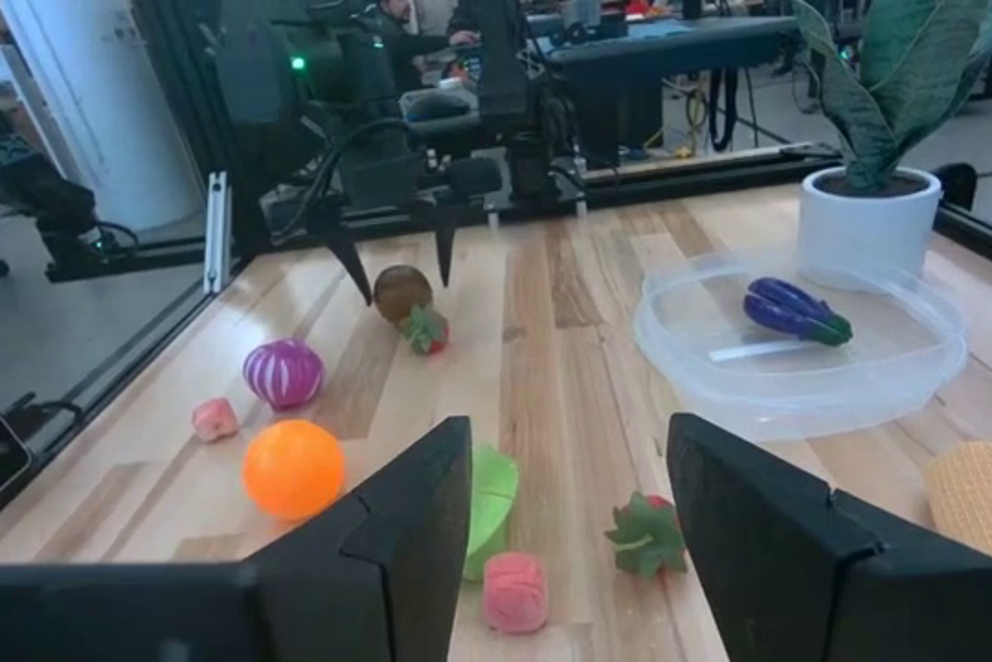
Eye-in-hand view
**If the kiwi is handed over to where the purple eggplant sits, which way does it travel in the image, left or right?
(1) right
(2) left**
1

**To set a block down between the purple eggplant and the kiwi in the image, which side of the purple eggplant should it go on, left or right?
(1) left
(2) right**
1

